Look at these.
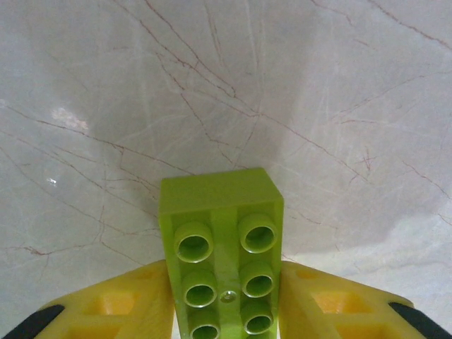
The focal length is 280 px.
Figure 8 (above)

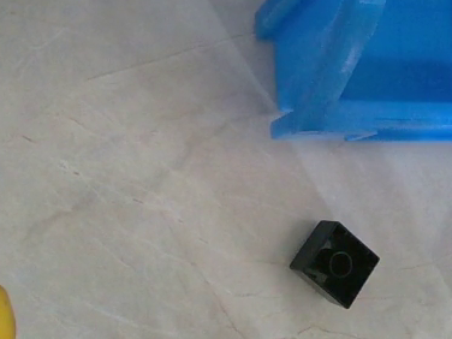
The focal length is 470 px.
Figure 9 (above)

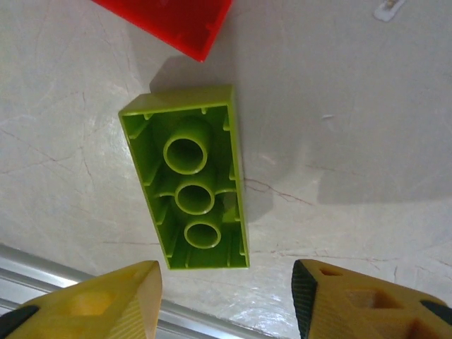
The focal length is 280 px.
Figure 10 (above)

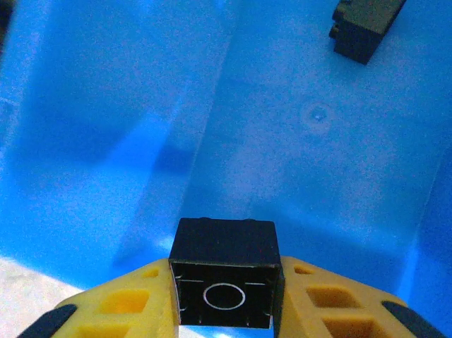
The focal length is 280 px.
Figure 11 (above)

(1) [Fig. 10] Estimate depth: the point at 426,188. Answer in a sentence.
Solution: Measured from the camera, the point at 426,188 is 0.106 m away.
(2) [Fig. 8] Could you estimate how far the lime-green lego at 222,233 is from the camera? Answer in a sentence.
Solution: The lime-green lego at 222,233 appears at a camera distance of 0.073 m.
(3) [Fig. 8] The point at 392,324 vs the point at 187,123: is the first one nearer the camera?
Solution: Yes
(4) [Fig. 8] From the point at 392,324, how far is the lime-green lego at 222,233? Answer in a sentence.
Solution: Measured in 3D, the distance from the point at 392,324 to the lime-green lego at 222,233 is 0.041 m.
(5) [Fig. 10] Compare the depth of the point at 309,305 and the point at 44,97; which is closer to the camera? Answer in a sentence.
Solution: The point at 309,305 and the point at 44,97 differ in depth, and the closer of them is the point at 309,305.
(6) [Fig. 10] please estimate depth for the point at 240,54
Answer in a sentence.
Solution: The camera sees the point at 240,54 at a depth of 0.087 m.
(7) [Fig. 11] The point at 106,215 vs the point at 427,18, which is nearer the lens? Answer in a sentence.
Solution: Weighing the point at 106,215 against the point at 427,18 for camera distance, the nearer is the point at 106,215.
